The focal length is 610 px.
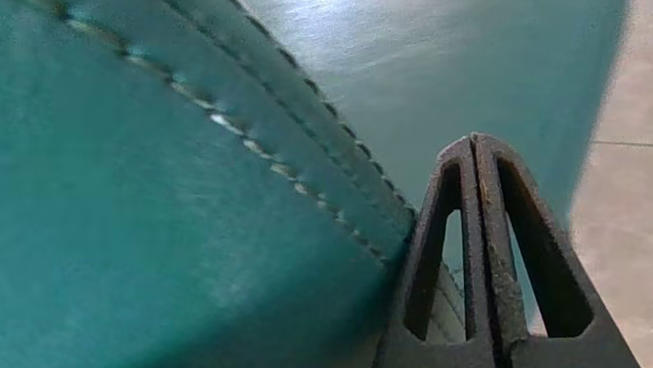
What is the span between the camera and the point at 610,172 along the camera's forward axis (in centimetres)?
97.9

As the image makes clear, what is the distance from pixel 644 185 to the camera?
0.936m

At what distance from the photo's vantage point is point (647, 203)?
913mm

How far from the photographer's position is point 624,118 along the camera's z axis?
1.059 m
